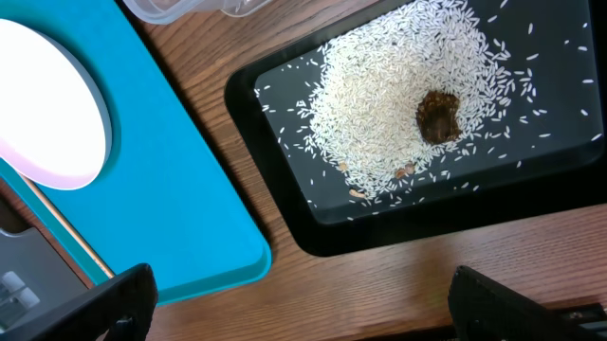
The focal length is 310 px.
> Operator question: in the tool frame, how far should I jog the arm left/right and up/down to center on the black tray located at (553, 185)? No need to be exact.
Right by 21 cm and down by 4 cm.
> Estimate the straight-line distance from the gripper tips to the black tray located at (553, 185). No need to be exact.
26 cm.
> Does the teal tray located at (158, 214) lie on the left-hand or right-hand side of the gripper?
Left.
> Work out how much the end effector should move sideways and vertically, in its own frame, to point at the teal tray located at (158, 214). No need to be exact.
Left by 18 cm and down by 14 cm.
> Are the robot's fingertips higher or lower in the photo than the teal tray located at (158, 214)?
Lower.
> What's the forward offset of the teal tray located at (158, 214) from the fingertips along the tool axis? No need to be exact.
25 cm.
